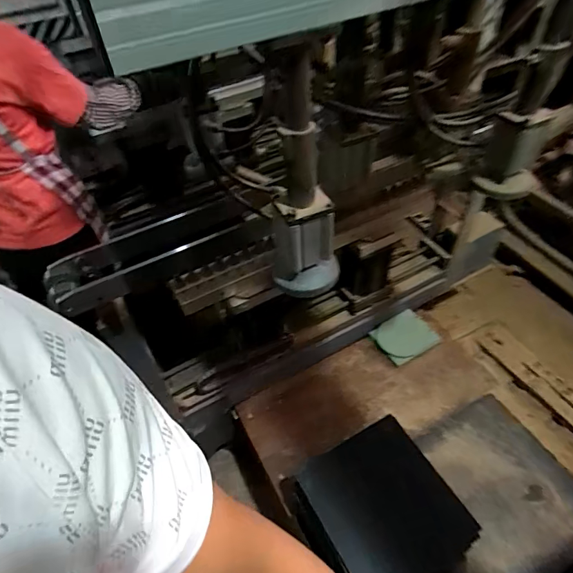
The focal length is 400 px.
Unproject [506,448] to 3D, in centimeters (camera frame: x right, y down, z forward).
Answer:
(57.9, 42.5, 106.3)

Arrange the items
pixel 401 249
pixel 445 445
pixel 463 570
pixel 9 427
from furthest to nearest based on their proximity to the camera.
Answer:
pixel 401 249, pixel 445 445, pixel 463 570, pixel 9 427

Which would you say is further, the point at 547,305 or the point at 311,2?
the point at 547,305

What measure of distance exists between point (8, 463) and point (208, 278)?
73.6 cm

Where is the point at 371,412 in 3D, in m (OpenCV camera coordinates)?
(0.243, 0.361, 1.154)

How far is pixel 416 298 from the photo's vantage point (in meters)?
1.347

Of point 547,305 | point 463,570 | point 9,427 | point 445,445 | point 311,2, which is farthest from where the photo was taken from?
point 547,305

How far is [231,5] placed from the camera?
0.319 meters

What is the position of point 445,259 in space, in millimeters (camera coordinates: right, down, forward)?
(506, -86, 1290)

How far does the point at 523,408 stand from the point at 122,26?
4.956 ft

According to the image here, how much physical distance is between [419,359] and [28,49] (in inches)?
48.91

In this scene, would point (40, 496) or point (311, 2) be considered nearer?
point (40, 496)

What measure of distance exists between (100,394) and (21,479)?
39 mm

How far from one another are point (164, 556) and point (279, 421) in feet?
3.213

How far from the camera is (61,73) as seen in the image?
901mm

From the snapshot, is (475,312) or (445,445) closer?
(445,445)

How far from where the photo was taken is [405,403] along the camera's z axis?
115.9cm

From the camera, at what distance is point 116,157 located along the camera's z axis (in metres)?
1.770

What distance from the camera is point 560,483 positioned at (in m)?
1.005

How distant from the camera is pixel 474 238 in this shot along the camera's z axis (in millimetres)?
1350

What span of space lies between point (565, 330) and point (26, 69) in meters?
1.977

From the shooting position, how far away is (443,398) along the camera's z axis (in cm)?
115.1

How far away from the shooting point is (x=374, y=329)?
1.312 meters
